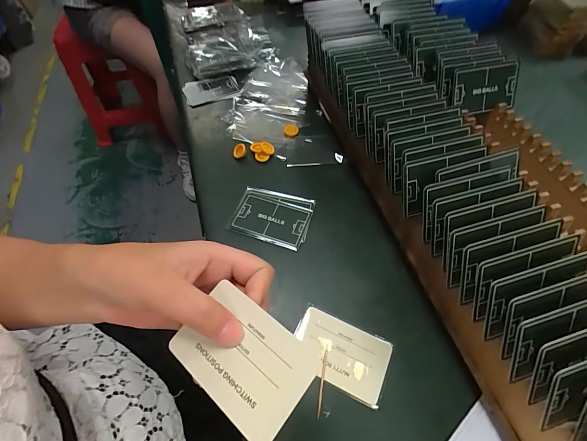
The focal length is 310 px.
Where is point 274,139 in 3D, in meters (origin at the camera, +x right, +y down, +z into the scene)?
(-0.027, -0.113, 0.429)

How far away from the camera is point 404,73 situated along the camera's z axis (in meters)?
0.335

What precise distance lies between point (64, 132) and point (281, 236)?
70.22 inches

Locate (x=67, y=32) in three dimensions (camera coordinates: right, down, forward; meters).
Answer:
(-0.842, -0.700, 1.136)

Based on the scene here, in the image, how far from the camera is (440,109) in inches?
11.90

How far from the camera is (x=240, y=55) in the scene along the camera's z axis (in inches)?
20.12

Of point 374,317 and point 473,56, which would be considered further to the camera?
point 473,56

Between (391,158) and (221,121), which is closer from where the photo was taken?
(391,158)

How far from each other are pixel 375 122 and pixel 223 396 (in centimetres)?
26.3

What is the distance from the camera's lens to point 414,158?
0.267 m

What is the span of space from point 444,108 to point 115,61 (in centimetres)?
164.9

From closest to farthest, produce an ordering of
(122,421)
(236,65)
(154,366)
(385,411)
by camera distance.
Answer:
(385,411) < (122,421) < (154,366) < (236,65)

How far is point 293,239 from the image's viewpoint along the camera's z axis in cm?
34.0

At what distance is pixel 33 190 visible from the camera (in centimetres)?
140.1

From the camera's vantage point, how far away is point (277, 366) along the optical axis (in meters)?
0.170

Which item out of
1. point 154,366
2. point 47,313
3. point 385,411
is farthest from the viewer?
point 154,366

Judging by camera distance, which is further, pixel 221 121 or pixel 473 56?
pixel 221 121

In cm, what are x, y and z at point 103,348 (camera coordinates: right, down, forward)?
(-22.6, 15.2, 36.2)

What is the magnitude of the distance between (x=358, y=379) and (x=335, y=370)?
0.021 meters

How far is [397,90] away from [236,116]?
24.5 cm

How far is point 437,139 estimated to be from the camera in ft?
0.918

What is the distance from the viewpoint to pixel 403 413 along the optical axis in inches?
9.93

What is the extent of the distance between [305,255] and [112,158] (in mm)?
1474
